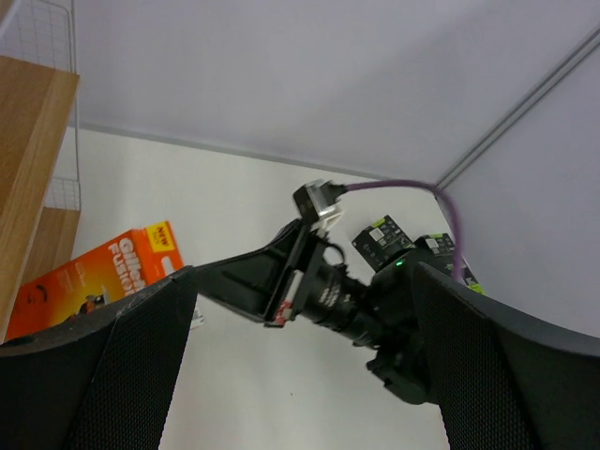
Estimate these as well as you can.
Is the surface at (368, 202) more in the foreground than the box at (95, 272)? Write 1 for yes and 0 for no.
0

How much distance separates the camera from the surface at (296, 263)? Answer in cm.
32.8 cm

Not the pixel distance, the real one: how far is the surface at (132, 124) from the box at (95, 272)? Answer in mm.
509 mm

